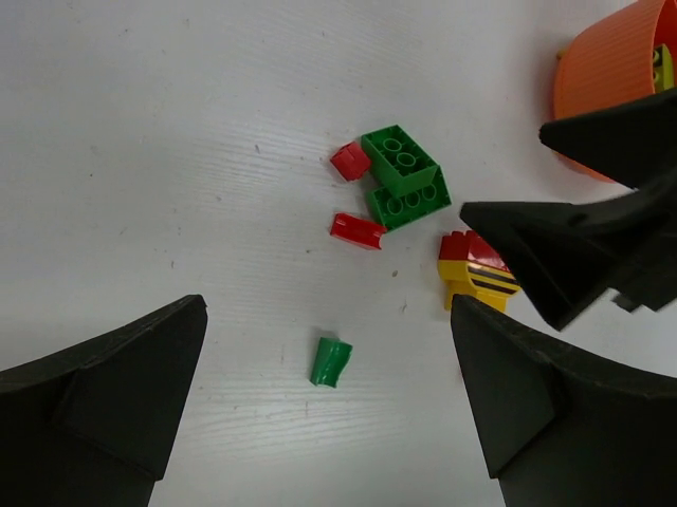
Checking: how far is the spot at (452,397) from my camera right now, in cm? 33.6cm
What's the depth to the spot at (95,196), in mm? 222mm
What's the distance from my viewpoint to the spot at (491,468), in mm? 114mm
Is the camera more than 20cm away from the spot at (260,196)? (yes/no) yes
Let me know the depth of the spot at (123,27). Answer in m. 0.226m
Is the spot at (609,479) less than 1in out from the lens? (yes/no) no
